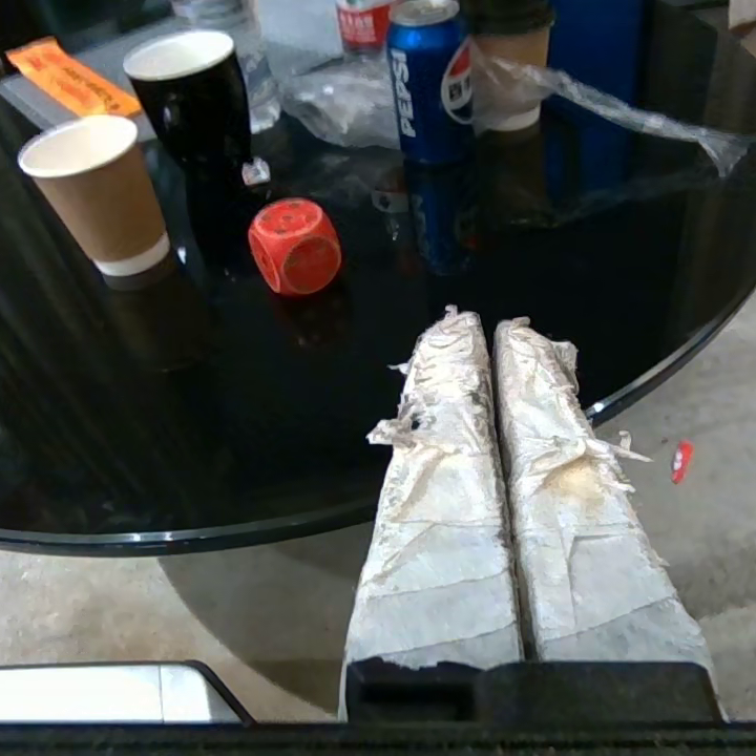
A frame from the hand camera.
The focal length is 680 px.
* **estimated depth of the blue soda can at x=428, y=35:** 20 in
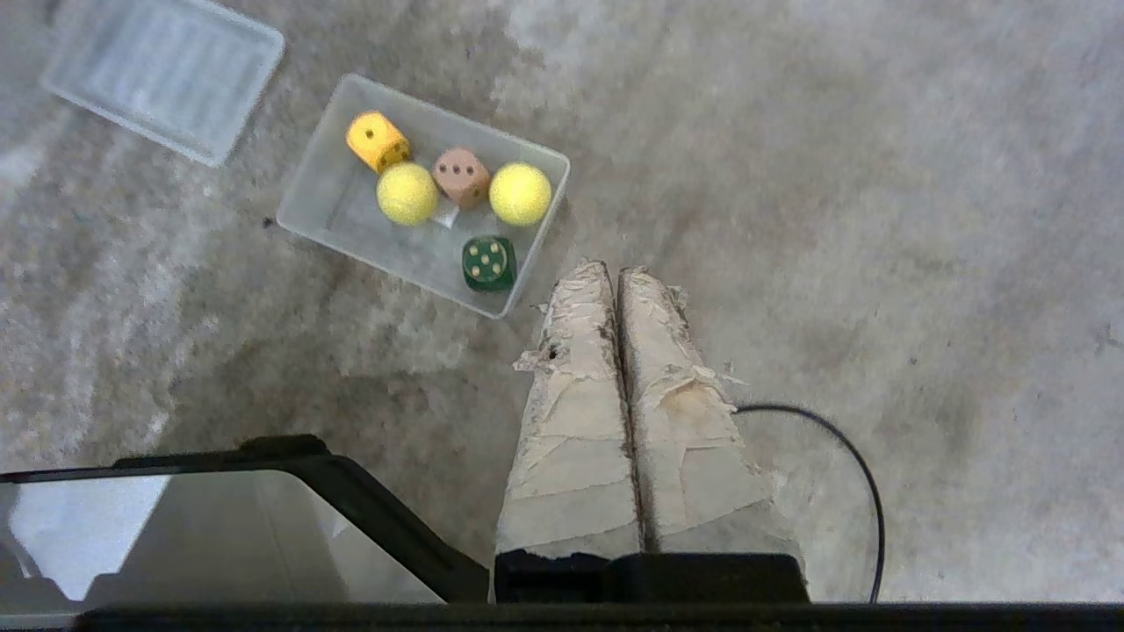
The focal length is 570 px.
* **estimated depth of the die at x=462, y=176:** 23 in
